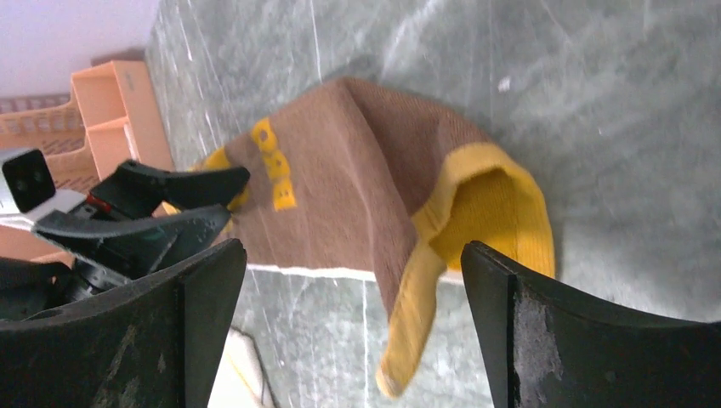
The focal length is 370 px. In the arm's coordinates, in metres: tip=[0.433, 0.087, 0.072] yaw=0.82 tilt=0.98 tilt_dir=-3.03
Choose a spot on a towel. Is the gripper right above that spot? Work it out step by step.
Towel: at (383, 184)
Where the gripper would land: (426, 223)
Gap right in the picture ≈ -0.011 m
Gap up in the picture ≈ 0.019 m
Picture right, in the arm's axes = (cos(yaw), sin(yaw)) = (cos(0.82), sin(0.82)) = (0.682, 0.731)
Picture up, in the arm's axes = (-sin(yaw), cos(yaw)) = (-0.731, 0.682)
Move = gap right × picture right + gap up × picture up = -0.011 × (0.682, 0.731) + 0.019 × (-0.731, 0.682) = (-0.021, 0.005) m
New position = tip + move = (0.433, 0.087) + (-0.021, 0.005) = (0.412, 0.092) m
Distance to move = √((-0.021)² + 0.005²) = 0.022 m
Lined up (within 0.02 m)? 0.022 ≥ 0.02, so no
